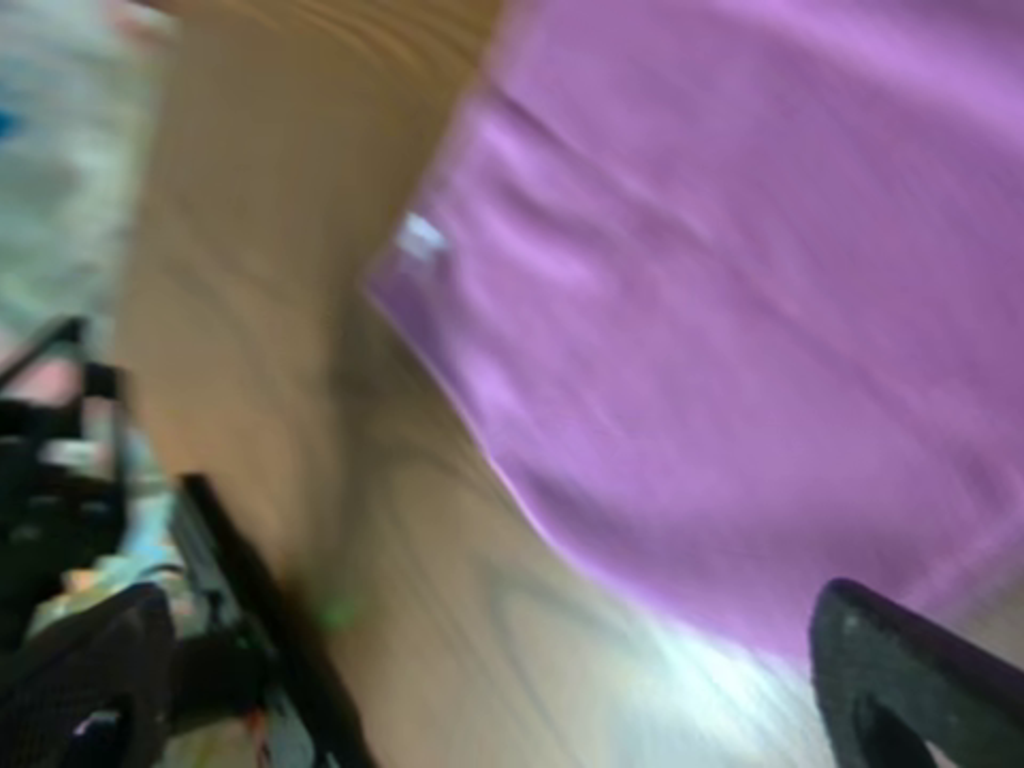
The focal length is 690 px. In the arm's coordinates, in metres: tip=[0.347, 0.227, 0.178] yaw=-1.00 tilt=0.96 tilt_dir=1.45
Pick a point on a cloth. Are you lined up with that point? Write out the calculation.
Cloth: at (773, 284)
Where the gripper would land if it went straight down: (909, 543)
Error right in the picture ≈ -0.037 m
Error up in the picture ≈ 0.089 m
Picture right, in the arm's axes = (cos(yaw), sin(yaw)) = (cos(-1.00), sin(-1.00)) = (0.540, -0.841)
Picture up, in the arm's axes = (-sin(yaw), cos(yaw)) = (0.841, 0.540)
Move = error right * picture right + error up * picture up = -0.037 * (0.540, -0.841) + 0.089 * (0.841, 0.540) = (0.055, 0.079) m
Target = tip + move = (0.347, 0.227) + (0.055, 0.079) = (0.402, 0.306) m
Distance to move = sqrt(0.055^2 + 0.079^2) = 0.096 m
Lined up (within 0.02 m)? 0.096 >= 0.02, so no
